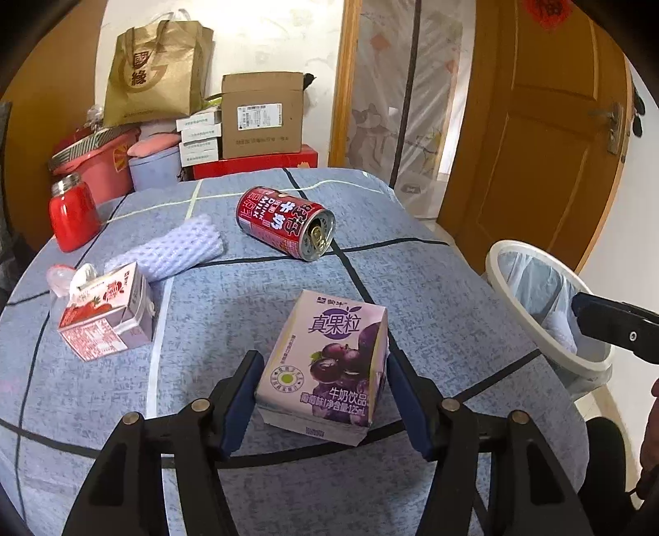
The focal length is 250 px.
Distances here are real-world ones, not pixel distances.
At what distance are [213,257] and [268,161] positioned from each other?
1.959ft

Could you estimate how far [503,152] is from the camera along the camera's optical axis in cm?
82.6

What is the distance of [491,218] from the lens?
3.206 feet

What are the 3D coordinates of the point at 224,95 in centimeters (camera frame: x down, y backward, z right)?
(-53.5, -50.6, -28.2)

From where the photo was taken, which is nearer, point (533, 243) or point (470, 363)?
point (470, 363)

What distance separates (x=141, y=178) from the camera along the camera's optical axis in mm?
563

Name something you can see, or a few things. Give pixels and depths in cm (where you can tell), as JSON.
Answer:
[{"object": "red can", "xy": [283, 223], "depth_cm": 20.1}, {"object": "red jar", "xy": [73, 217]}, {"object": "purple grape carton", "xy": [329, 363], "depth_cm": 11.0}, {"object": "strawberry carton", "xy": [104, 313]}, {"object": "blue checked table", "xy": [412, 289], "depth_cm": 20.4}]

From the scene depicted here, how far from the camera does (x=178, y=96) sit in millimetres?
445

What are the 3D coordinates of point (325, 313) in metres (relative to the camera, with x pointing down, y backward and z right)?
(0.013, -0.133, -0.001)

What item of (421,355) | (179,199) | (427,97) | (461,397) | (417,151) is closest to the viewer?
(461,397)

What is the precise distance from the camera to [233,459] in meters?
0.098

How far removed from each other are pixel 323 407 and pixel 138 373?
0.123 meters

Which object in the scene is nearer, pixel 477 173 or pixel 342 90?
pixel 342 90

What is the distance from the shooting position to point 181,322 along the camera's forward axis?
0.521 ft

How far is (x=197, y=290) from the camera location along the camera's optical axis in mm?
184

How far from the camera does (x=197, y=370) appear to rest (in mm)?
133

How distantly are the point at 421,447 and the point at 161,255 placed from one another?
212 millimetres

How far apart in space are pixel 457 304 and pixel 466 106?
1481mm
